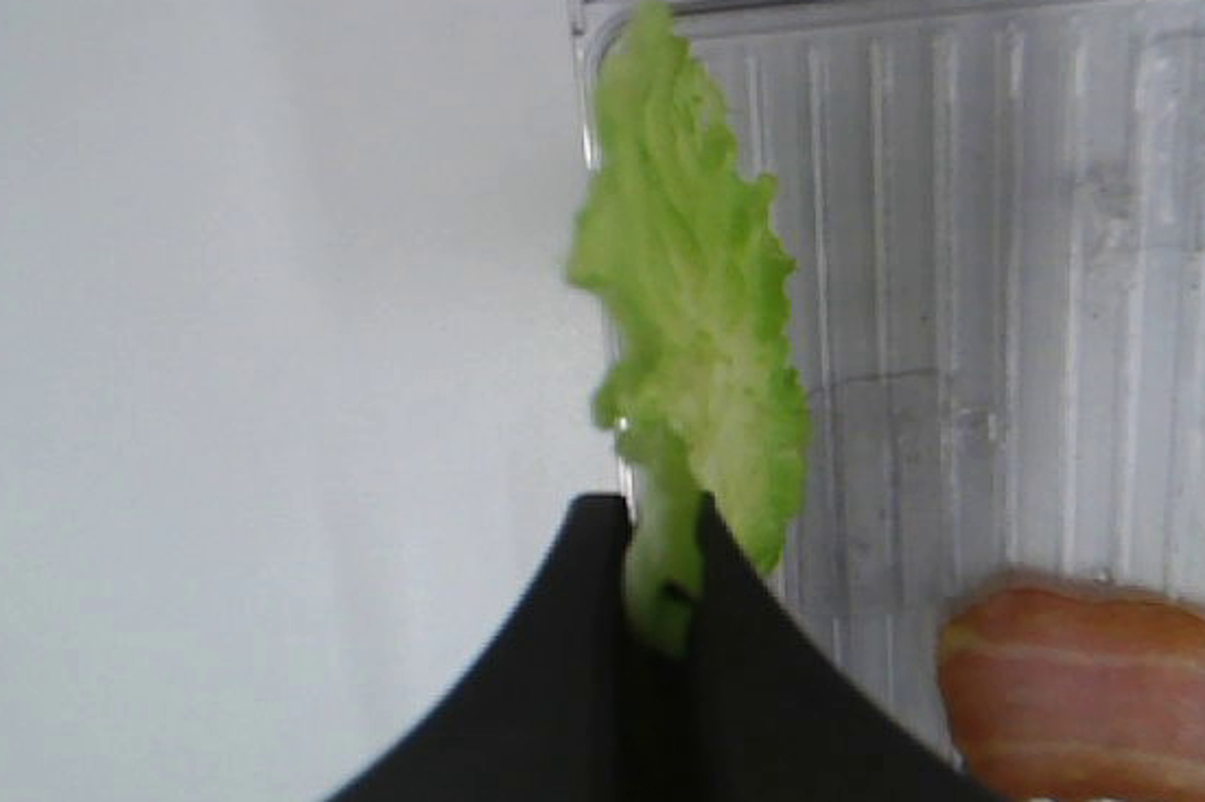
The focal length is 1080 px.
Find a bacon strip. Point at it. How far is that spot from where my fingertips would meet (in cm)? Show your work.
Where the fingertips would meet: at (633, 570), depth ≈ 12.1 cm
Bacon strip: at (1083, 700), depth ≈ 22.0 cm
Forward = object depth - fingertip depth = 22.0 - 12.1 = 9.9 cm
Right of the fingertips ≈ 9.1 cm
Down from the fingertips ≈ 5.2 cm
Total distance = √(forward² + right² + down²) = √(9.9² + 9.1² + 5.2²) = 14.4 cm
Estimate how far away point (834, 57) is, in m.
0.198
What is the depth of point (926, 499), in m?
0.220
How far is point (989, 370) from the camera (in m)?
0.213
